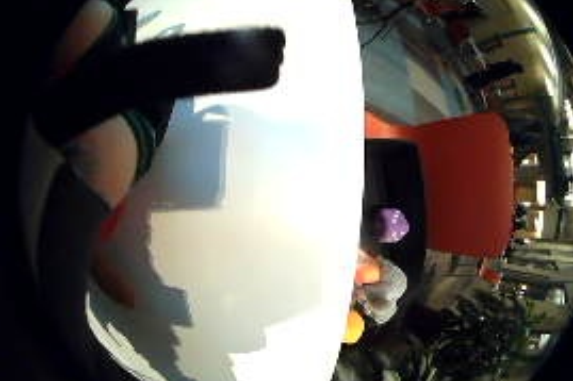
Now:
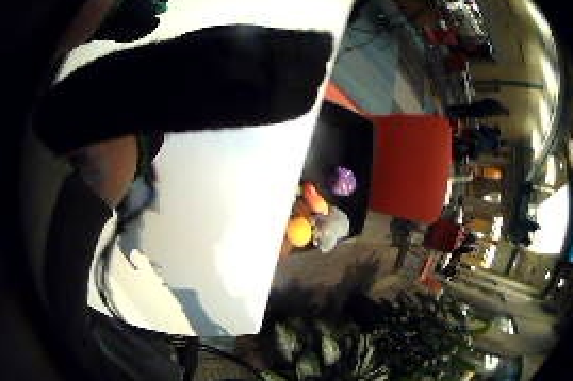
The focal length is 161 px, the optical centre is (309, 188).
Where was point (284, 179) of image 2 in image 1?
[311, 371]
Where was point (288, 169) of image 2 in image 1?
[315, 362]
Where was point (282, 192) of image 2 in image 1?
[312, 378]
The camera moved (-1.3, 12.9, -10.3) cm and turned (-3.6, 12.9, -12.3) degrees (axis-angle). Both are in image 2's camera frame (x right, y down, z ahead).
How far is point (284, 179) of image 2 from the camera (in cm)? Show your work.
In image 1: (311, 371)
Lens distortion: too large to triangulate
Depth by eye ≈ 17.7 cm
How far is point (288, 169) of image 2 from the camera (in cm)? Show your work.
In image 1: (315, 362)
Lens distortion: too large to triangulate
Depth by eye ≈ 17.7 cm
